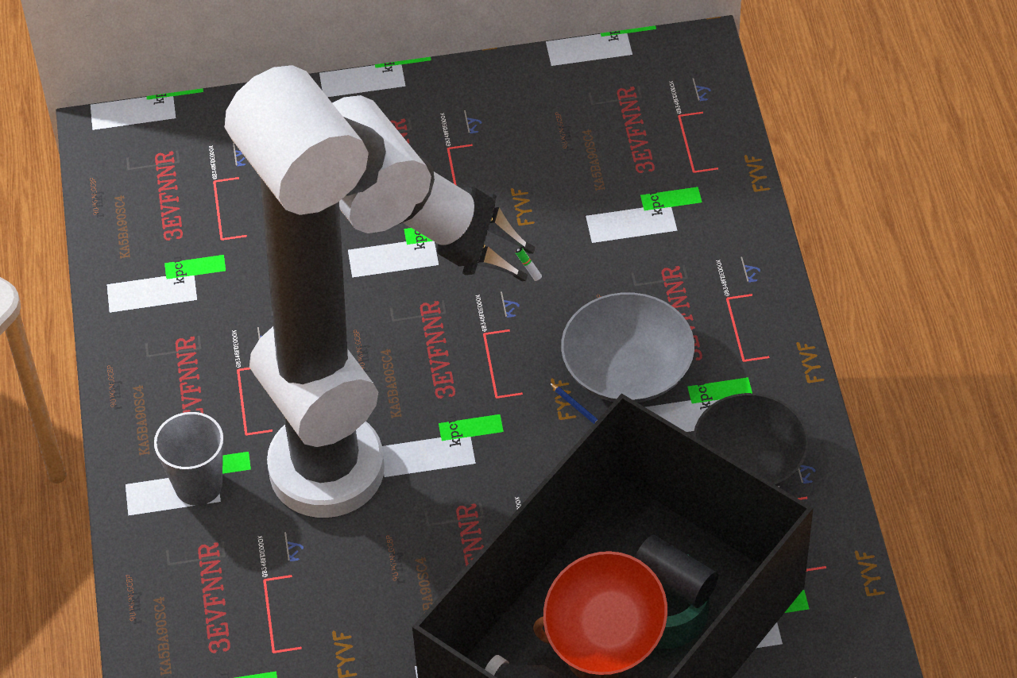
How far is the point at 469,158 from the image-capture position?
138.98 inches

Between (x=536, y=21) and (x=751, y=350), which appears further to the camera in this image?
(x=536, y=21)

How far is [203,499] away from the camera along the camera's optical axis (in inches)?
126.53

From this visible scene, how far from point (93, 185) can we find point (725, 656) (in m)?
1.082

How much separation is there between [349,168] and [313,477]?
1.789 feet

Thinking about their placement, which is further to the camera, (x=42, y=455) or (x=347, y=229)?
(x=42, y=455)

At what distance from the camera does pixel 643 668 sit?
307.3cm

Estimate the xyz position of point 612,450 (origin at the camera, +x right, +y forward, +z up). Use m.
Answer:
(0.120, 3.149, -0.129)

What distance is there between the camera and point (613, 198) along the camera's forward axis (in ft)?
11.427

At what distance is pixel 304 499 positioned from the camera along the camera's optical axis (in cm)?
318.4

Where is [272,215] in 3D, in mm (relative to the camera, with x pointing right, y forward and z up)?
(-245, 2828, 128)

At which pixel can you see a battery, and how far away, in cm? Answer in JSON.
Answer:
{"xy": [528, 263], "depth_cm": 317.2}

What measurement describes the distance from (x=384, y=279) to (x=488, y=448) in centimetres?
28.9

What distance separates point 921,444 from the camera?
4.299 meters

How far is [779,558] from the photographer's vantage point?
298.3 cm

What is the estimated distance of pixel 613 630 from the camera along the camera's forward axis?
299.5 cm

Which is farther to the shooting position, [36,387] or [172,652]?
[36,387]

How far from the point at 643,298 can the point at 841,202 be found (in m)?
1.333
